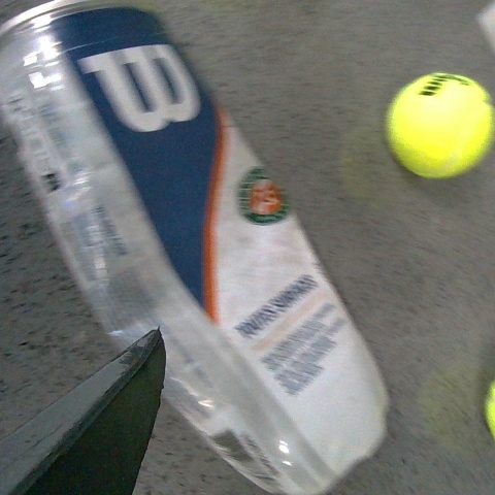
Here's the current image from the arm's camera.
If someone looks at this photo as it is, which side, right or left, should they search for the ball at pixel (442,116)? right
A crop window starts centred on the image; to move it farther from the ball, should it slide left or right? left
